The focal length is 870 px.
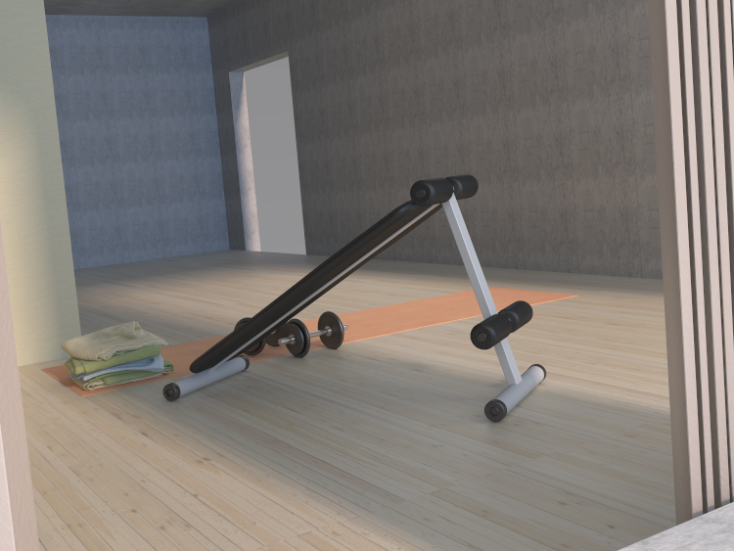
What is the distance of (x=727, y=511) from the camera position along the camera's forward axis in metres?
1.28

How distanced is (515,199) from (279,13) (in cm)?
375

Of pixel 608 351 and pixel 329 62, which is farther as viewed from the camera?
pixel 329 62

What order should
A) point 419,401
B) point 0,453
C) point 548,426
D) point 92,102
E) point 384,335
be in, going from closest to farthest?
point 0,453, point 548,426, point 419,401, point 384,335, point 92,102

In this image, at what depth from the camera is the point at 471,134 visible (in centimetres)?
648

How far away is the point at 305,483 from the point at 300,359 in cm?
154

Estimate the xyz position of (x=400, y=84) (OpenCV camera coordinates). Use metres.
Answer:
(0.28, -1.57, 7.12)

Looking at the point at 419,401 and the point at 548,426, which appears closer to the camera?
the point at 548,426

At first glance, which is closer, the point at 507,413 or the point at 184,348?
the point at 507,413

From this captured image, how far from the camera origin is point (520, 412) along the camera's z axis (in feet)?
9.05

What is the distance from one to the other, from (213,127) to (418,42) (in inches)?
159

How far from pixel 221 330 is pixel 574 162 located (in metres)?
2.57

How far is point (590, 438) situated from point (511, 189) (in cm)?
392

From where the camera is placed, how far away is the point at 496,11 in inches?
239

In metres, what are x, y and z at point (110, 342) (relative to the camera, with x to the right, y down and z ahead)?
(-1.10, 0.28, 3.66)

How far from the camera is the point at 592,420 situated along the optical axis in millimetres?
2625

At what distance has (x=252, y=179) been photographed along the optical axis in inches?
395

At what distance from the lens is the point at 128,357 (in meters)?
3.53

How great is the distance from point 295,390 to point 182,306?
2689 millimetres

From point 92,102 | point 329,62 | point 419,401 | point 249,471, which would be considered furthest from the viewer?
point 92,102

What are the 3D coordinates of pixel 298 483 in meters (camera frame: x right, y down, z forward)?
(-0.18, 0.54, 2.26)

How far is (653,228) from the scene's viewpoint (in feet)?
17.2

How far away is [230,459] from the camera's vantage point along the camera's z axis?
250 centimetres
